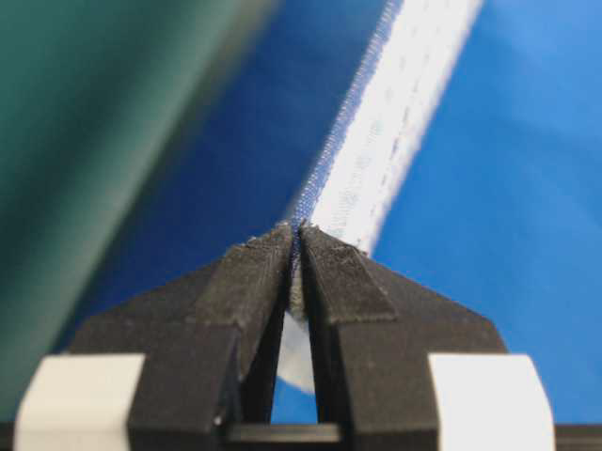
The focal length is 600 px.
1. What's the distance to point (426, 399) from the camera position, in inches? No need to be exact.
3 inches
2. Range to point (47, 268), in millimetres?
386 millimetres
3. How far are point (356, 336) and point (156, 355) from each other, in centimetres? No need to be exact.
3 centimetres
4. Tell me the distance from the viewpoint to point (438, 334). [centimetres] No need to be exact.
9 centimetres
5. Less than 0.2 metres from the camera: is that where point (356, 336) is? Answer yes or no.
Yes
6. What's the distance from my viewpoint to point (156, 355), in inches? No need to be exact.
3 inches
